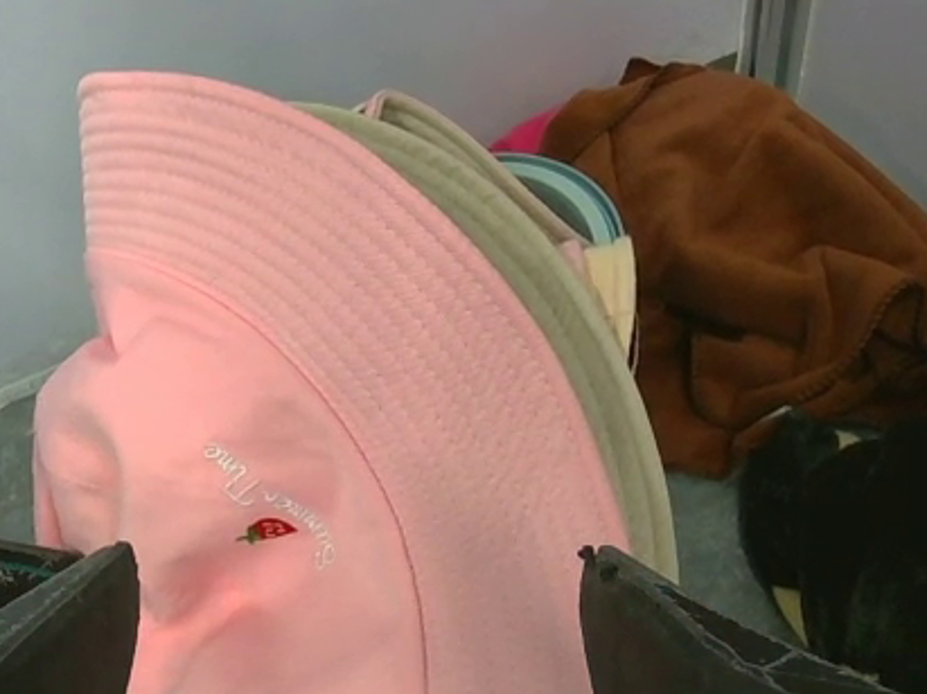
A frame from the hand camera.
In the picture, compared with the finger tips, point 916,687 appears lower.
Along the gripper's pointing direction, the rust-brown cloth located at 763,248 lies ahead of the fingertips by 31.2 cm.
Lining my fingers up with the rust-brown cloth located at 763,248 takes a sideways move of 21.8 cm right.
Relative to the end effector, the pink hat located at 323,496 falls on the left.
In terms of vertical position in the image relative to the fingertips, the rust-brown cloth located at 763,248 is further up.
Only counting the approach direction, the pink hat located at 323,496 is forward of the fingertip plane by 7.4 cm.
